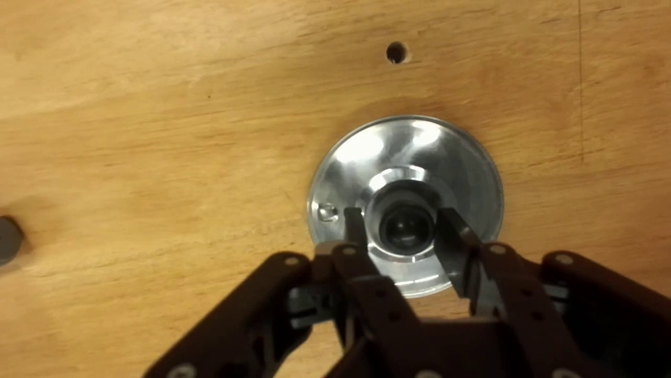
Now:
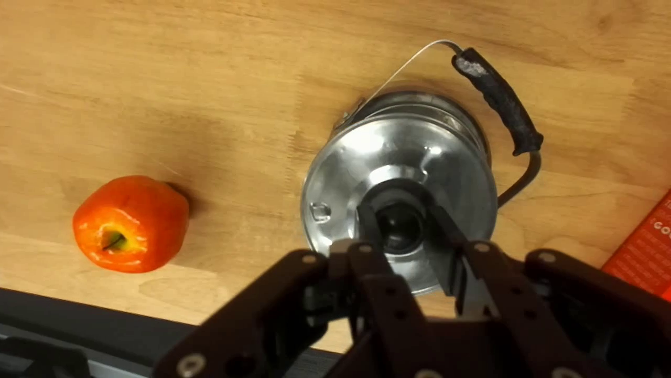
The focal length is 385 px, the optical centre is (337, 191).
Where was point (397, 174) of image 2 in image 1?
moved
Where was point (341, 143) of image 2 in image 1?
moved
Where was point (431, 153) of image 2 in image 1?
moved
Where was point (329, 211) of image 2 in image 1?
moved
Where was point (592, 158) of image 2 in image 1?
out of view
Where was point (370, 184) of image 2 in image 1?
moved
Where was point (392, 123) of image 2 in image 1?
moved
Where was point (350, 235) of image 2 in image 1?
moved
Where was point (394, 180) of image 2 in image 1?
moved
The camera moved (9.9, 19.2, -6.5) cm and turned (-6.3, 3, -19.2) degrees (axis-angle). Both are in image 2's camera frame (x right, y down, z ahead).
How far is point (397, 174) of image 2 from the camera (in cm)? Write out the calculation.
Same point in image 1: it moved, so can't triangulate
Estimated depth ≈ 18.4 cm
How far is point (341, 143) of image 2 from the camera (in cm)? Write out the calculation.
Same point in image 1: it moved, so can't triangulate
Estimated depth ≈ 18.6 cm
